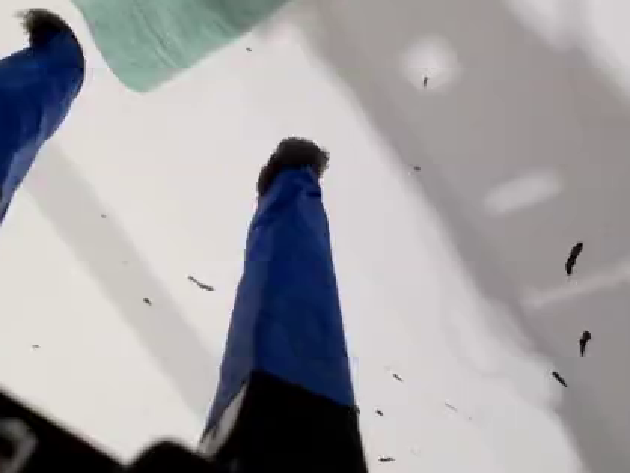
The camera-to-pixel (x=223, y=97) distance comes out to 223 mm.
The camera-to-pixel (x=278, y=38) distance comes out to 206 mm.
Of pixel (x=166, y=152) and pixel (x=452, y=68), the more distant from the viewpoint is pixel (x=166, y=152).
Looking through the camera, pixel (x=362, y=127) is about 213 mm away.
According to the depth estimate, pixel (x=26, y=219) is 288 mm from the camera.
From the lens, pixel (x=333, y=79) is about 207 mm away.
